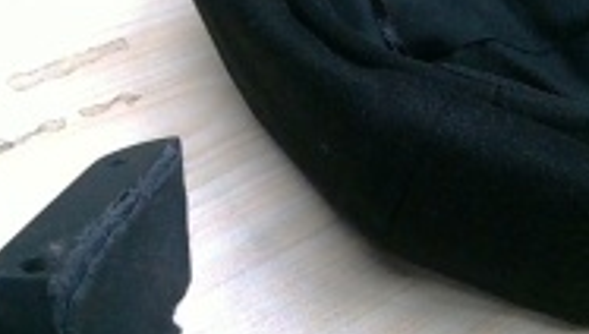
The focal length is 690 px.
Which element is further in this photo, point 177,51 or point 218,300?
point 177,51

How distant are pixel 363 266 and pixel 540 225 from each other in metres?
0.06

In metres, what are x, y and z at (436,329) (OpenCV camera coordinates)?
(0.037, 0.042, 0.177)

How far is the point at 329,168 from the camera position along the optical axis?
6.85 inches

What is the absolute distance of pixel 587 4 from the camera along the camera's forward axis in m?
0.18

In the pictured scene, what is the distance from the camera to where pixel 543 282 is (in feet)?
0.53

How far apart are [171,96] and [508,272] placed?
0.409ft

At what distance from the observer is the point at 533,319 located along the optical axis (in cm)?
17.8

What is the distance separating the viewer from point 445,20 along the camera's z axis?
0.620ft

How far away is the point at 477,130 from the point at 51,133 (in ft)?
0.45

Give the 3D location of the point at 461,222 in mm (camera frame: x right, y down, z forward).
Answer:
(39, 13, 155)

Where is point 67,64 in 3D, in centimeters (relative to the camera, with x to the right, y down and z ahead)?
(-7.5, -3.5, 23.9)

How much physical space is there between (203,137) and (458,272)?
0.304 ft

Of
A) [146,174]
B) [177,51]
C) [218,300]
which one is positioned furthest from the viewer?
[177,51]

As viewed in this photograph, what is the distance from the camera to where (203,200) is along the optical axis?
0.20m

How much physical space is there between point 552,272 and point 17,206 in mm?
146

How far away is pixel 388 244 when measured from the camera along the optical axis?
0.17 m

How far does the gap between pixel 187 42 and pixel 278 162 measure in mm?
65

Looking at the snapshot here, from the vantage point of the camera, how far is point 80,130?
221mm

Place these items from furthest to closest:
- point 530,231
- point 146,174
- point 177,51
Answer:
1. point 177,51
2. point 530,231
3. point 146,174

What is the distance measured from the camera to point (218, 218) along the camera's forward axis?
0.656 feet

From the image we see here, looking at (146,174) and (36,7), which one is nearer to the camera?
(146,174)

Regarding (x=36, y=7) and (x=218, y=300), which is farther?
(x=36, y=7)
